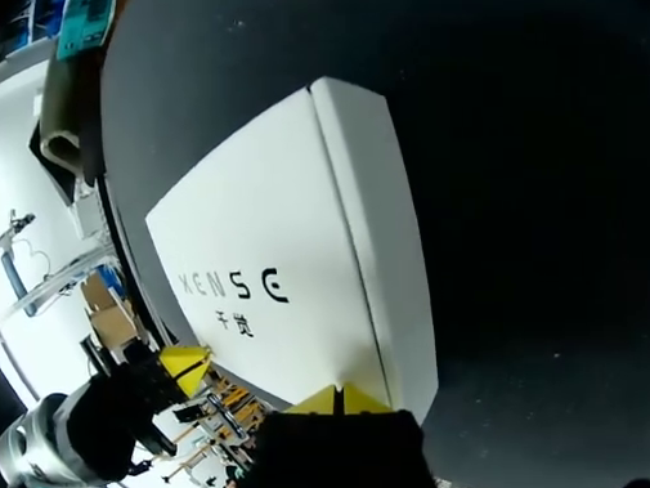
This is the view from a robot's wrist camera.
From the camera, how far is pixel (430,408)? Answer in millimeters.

~127 millimeters.

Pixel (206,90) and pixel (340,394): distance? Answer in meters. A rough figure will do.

~0.20 meters.

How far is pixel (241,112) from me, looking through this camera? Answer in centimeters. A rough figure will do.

~14 centimeters.

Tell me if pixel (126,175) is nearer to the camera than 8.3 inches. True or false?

False.

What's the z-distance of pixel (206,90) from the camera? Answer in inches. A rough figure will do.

~6 inches.

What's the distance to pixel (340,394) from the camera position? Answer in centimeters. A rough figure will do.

~10 centimeters.

